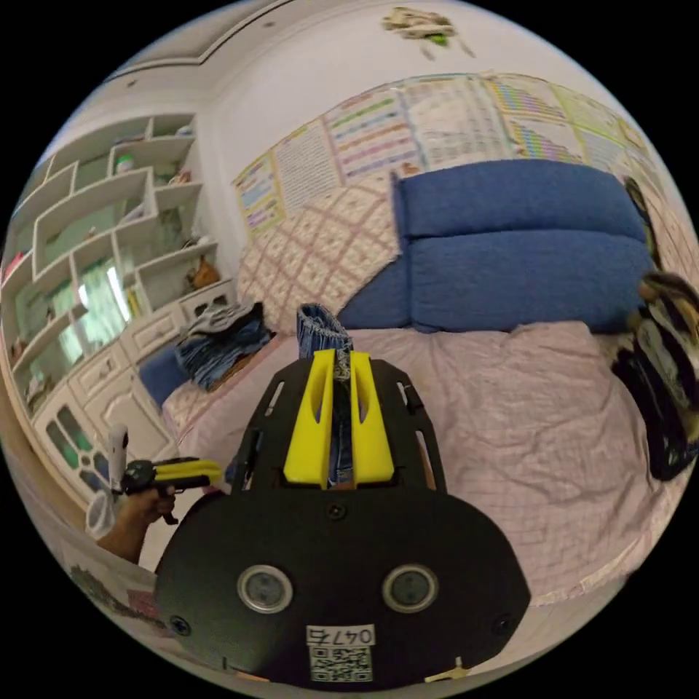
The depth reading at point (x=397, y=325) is 45.8 in.
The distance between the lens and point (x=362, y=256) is 41.5 in.
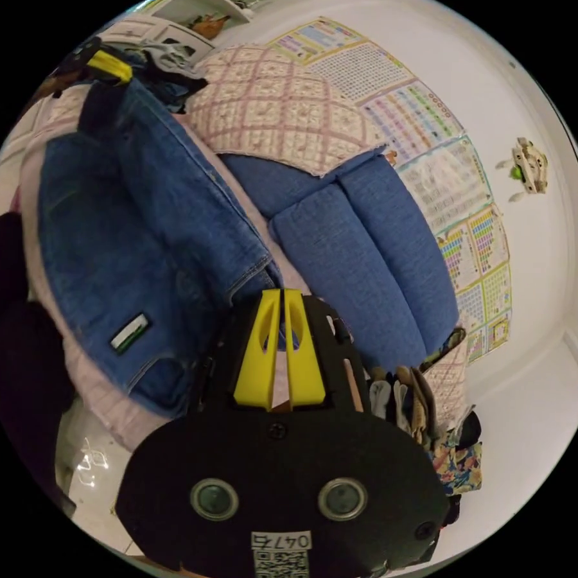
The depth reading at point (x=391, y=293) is 40.2 in.
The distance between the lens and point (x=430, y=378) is 46.5 in.
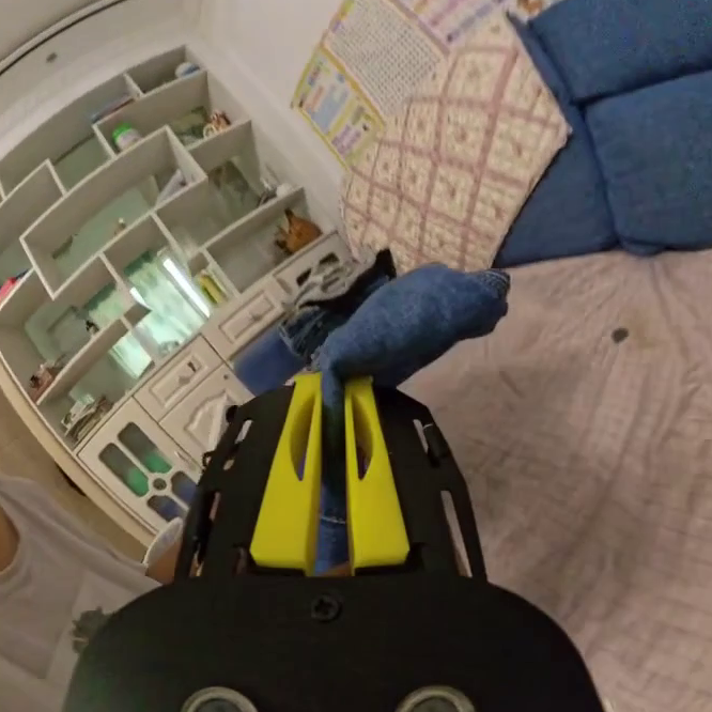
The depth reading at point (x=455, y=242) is 48.5 in.
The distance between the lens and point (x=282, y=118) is 90.0 in.
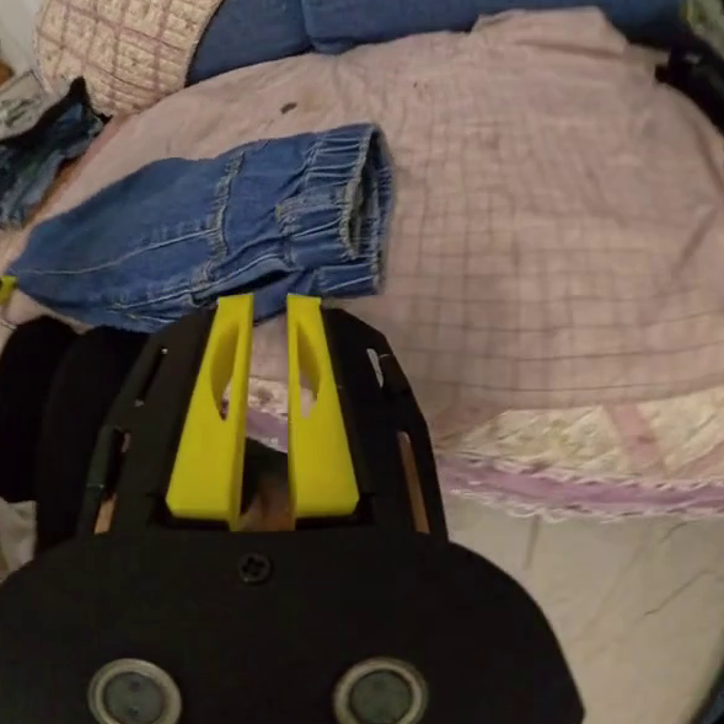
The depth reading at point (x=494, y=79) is 21.5 in.
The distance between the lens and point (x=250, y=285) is 14.1 in.
